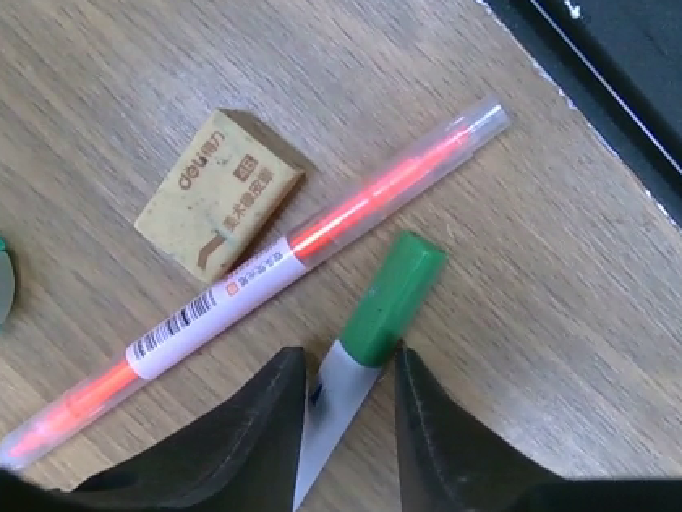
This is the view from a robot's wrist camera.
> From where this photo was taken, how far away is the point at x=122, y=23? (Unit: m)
0.147 m
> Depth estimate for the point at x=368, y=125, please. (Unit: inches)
5.6 in
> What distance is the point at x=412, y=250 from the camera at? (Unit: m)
0.140 m
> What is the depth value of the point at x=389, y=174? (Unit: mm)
138 mm
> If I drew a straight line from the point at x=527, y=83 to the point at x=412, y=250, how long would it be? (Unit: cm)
4.4 cm
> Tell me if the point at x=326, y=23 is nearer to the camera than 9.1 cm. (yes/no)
no
